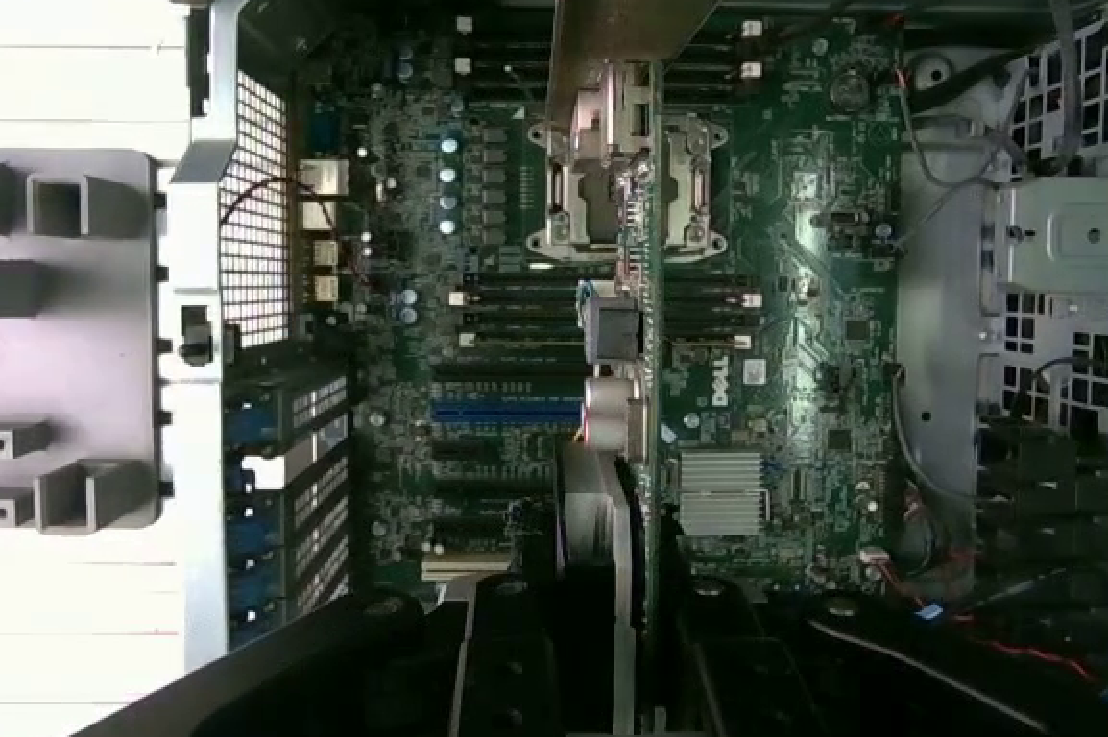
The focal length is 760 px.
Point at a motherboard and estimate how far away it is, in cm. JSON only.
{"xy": [452, 281], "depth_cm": 39.3}
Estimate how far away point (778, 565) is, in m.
0.401
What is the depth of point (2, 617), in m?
0.420
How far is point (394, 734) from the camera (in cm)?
9.7
